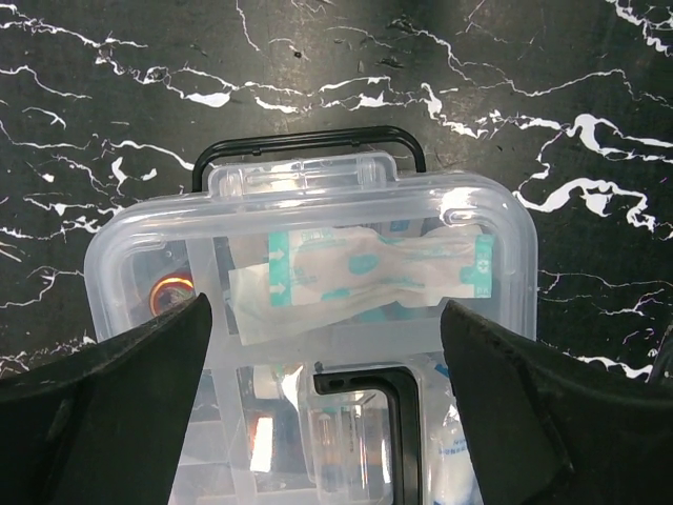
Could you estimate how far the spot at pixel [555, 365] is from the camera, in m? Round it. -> 0.09m
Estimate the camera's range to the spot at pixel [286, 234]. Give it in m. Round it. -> 0.16m
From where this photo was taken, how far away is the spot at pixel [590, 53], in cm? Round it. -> 25cm
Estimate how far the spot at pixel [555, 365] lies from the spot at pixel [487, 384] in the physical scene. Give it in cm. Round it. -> 2cm
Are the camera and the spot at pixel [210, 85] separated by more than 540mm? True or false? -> False
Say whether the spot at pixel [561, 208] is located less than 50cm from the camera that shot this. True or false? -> True
